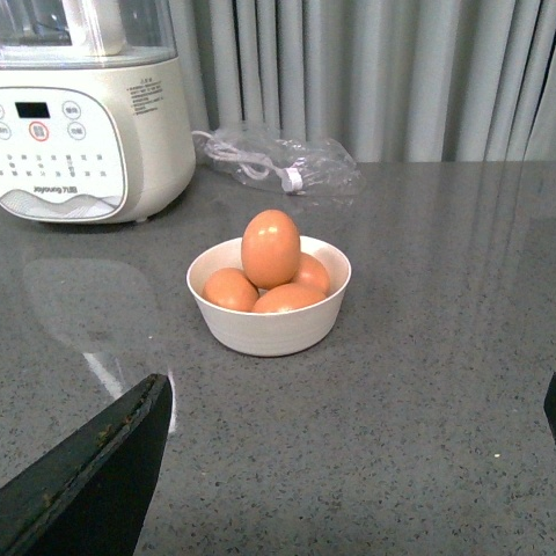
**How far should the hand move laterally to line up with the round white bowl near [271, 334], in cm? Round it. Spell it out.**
Four centimetres to the left.

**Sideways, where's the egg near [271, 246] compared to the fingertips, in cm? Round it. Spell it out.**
Four centimetres to the left.

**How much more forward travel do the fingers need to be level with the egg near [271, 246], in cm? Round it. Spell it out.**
Twenty-one centimetres.

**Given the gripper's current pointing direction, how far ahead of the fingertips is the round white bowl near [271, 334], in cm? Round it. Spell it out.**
Seventeen centimetres.

